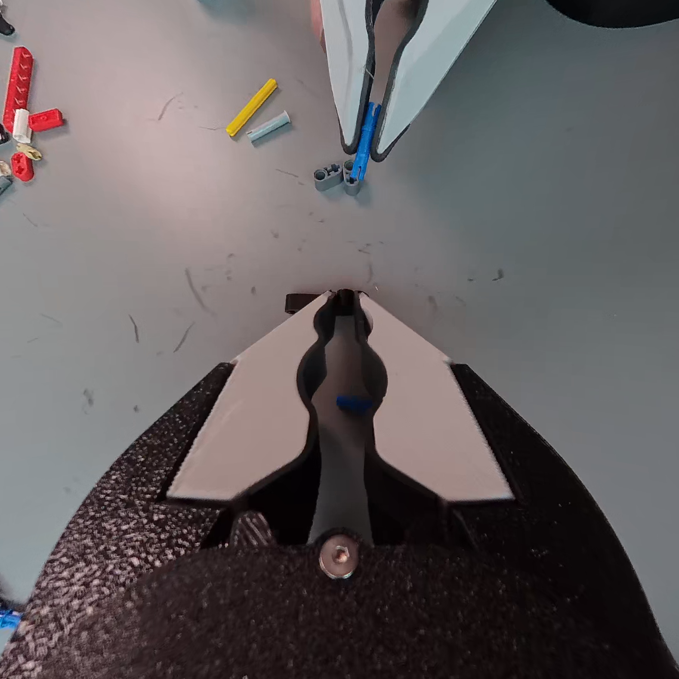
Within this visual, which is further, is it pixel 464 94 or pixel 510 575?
pixel 464 94

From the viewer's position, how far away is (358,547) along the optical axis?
0.054m

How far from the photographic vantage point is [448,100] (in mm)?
180

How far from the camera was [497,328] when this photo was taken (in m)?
0.154

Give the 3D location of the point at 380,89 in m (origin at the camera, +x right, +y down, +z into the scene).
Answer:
(0.023, -0.139, 0.188)

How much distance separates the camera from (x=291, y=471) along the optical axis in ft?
0.227

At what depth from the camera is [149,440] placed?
0.248ft

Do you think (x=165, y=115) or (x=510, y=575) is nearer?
(x=510, y=575)

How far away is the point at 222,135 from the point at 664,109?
0.229 m

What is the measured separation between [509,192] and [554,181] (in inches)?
0.89

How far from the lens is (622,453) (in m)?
0.139

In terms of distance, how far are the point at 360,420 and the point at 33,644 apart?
11.4cm

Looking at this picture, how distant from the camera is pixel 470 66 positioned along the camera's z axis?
0.184m

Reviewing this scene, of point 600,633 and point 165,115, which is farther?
point 165,115

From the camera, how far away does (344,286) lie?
0.163 m

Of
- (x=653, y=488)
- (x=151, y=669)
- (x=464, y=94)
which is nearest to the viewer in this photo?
(x=151, y=669)

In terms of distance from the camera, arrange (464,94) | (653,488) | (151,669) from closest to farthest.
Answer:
(151,669)
(653,488)
(464,94)

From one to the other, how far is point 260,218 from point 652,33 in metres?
0.234

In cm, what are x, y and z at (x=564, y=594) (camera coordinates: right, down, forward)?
(3.3, 3.7, 5.1)

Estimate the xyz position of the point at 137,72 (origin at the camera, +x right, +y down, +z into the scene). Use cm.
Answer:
(-11.5, -15.3, 19.8)

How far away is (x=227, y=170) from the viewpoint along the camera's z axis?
0.593ft

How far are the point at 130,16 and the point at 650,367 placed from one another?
336mm

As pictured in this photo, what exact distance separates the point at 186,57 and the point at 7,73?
10.5 cm
